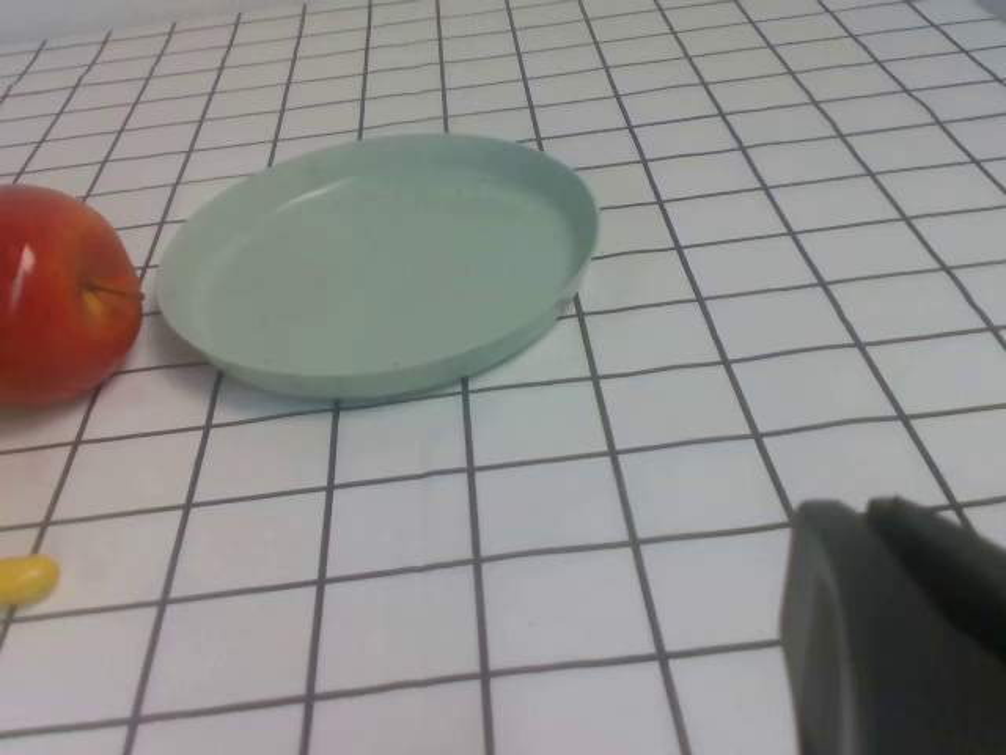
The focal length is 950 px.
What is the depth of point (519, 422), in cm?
35.0
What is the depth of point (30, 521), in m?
0.336
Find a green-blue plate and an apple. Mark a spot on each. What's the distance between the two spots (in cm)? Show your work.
Green-blue plate: at (378, 260), depth ≈ 43.2 cm
Apple: at (55, 291), depth ≈ 34.3 cm
Offset across the image ≈ 10.6 cm
Depth offset = 43.2 - 34.3 = 8.9 cm
Straight-line distance = √(offset across the image² + depth offset²) = √(10.6² + 8.9²) = 13.8 cm
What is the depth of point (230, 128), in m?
0.553
